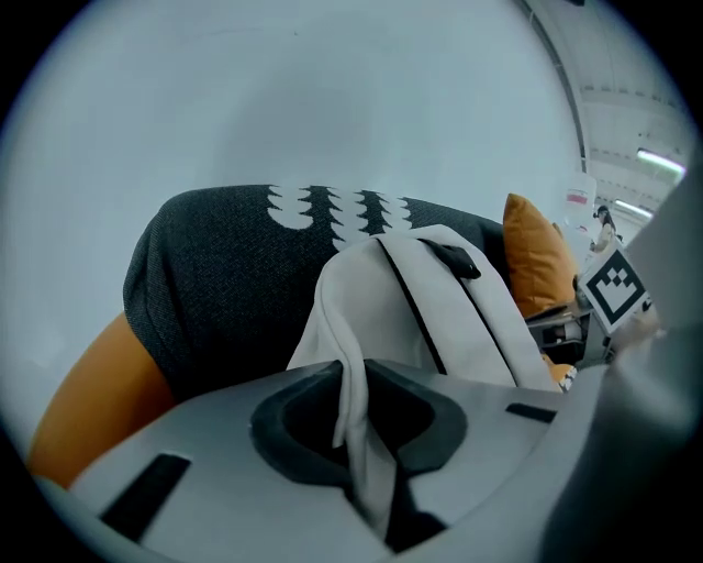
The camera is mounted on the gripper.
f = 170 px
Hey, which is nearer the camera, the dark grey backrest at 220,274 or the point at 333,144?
dark grey backrest at 220,274
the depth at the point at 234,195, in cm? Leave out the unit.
14.4
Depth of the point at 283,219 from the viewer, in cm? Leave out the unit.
15.5
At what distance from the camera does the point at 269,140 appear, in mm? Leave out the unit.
163
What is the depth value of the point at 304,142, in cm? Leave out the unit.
17.9
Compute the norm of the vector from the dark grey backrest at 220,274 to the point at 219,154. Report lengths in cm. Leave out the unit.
16.3
